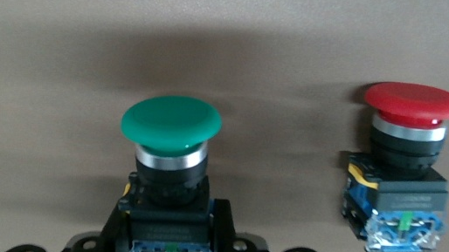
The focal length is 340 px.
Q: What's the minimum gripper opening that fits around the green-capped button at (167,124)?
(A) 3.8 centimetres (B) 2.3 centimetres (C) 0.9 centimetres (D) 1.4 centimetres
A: A
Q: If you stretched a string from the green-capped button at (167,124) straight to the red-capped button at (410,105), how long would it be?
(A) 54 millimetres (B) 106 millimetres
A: B
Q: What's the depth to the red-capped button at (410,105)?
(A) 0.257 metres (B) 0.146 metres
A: B
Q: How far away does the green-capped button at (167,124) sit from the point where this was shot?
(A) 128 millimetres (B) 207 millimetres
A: A
